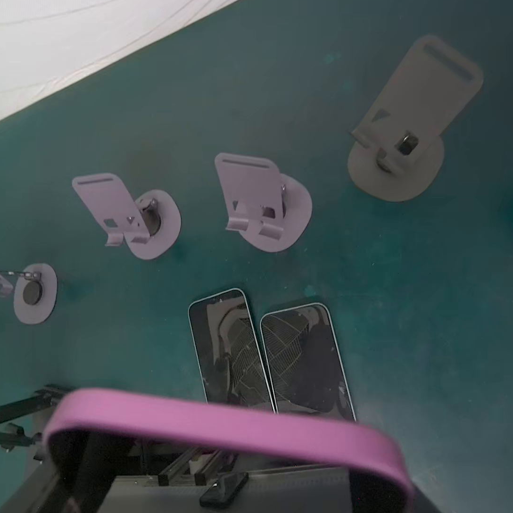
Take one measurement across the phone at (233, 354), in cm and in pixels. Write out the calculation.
Real size ≈ 7.1 cm
Opposite edges: (199, 364), (259, 348)
Size in pixels = √((259 − 199)² + (364 − 348)²) = 62 px
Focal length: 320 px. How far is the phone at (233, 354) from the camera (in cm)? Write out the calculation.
Distance = focal length × real size / size in pixels = 320 × 7.1 / 62 = 36.6 cm
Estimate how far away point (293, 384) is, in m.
0.317
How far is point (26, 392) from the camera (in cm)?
44.5
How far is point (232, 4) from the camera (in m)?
0.436
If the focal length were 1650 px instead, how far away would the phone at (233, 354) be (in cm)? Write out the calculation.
Distance = focal length × real size / size in pixels = 1650 × 7.1 / 62 = 189.0 cm
